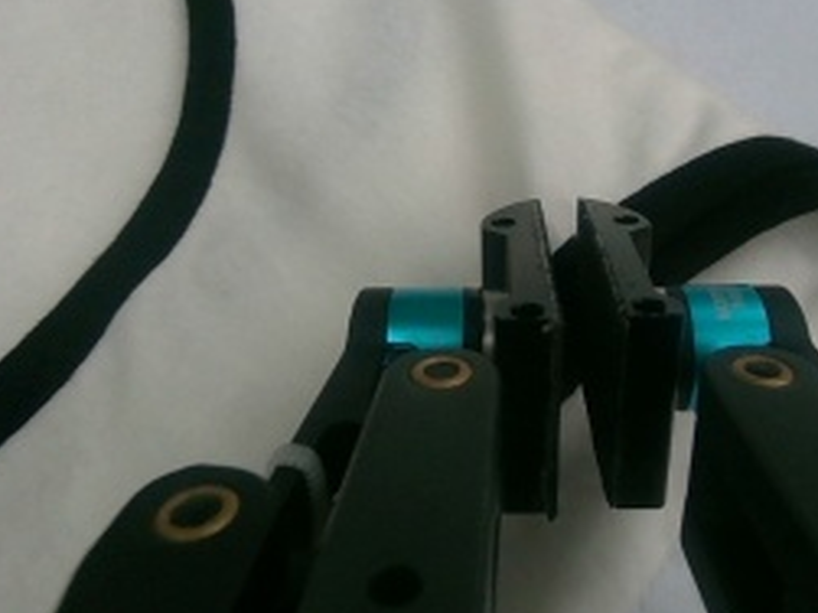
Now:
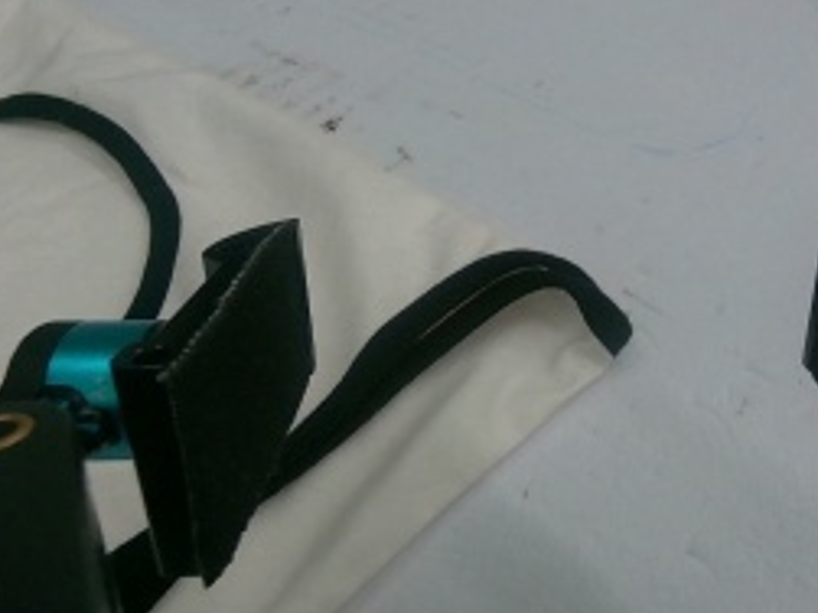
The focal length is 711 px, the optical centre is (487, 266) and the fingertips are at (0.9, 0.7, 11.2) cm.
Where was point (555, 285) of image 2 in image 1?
out of view
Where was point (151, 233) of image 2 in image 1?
[190, 31]
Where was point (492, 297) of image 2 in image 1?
[749, 213]
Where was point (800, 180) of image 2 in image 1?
out of view
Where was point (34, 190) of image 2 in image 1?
out of view
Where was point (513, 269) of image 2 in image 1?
[777, 173]
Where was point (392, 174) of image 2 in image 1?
out of view
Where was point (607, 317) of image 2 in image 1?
out of view
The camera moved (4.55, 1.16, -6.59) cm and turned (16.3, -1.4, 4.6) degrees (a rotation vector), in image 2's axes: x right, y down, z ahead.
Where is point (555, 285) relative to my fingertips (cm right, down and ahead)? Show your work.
Match in image 1: out of view, so can't triangulate
Depth ≈ 18.9 cm
Right of the camera = (x − centre x) × depth ÷ focal length = (555 − 487) × 18.9 ÷ 711 = 1.8 cm
Down from the camera = (y − centre y) × depth ÷ focal length = (285 − 266) × 18.9 ÷ 711 = 0.5 cm
Offset = (right, down, depth) − fingertips = (1.8, 0.5, 18.9) − (0.9, 0.7, 11.2) = (0.9, -0.2, 7.7) cm
Between the fingers? no
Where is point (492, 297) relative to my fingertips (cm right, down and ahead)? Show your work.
Match in image 1: (749, 213)
Lens distortion: small
With the camera's turn undone = (749, 213) rotated by (-16.3, 1.4, -4.6) degrees = (776, 395)
Shift in x = 776 − 492 = 284 px
Pixels from centre = 776 − 487 = 289 px
Depth = (focal length × move right − pixels from centre × move ahead) ÷ shift = (711 × 4.55 − 289 × (-6.59)) ÷ 284 = (3235.05 − (-1904.51)) ÷ 284 = 5139.56 ÷ 284 = 18.1 cm
Right of the camera = (x − centre x) × depth ÷ focal length = (492 − 487) × 18.1 ÷ 711 = 0.1 cm
Down from the camera = (y − centre y) × depth ÷ focal length = (297 − 266) × 18.1 ÷ 711 = 0.8 cm
Offset = (right, down, depth) − fingertips = (0.1, 0.8, 18.1) − (0.9, 0.7, 11.2) = (-0.8, 0.1, 6.9) cm
Between the fingers? no
